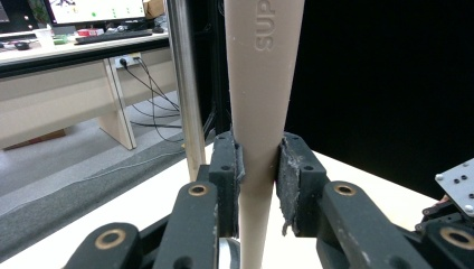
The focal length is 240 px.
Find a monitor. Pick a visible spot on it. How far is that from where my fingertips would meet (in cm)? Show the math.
Where the fingertips would meet: at (257, 150), depth ≈ 11.4 cm
Monitor: at (72, 12), depth ≈ 141.9 cm
Forward = object depth − fingertip depth = 141.9 − 11.4 = 130.5 cm
Right of the fingertips ≈ -98.3 cm
Down from the fingertips ≈ -72.5 cm
Total distance = √(forward² + right² + down²) = √(130.5² + (-98.3)² + (-72.5)²) = 178.7 cm
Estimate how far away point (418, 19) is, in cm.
70.3
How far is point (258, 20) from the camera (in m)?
0.066
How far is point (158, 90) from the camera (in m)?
1.693
